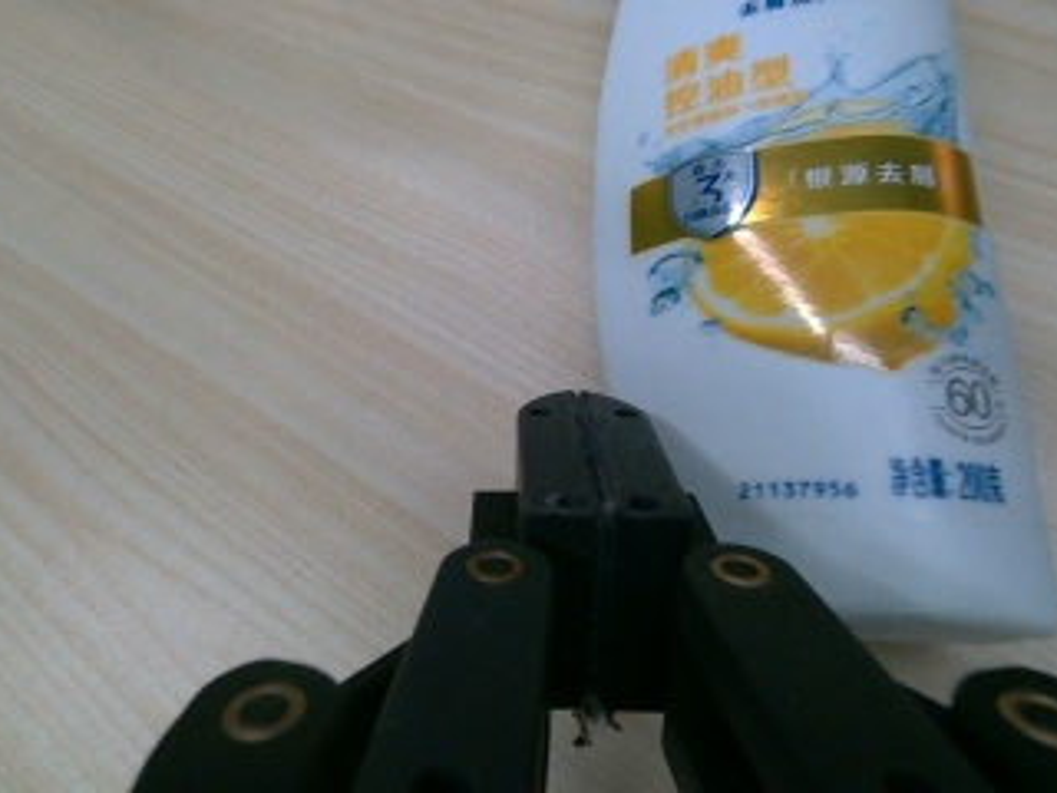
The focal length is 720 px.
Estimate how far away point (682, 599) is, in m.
0.070
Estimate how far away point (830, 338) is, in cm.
9.5
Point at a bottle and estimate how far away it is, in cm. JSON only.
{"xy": [804, 332], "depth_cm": 9.7}
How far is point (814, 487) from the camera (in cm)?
9.2
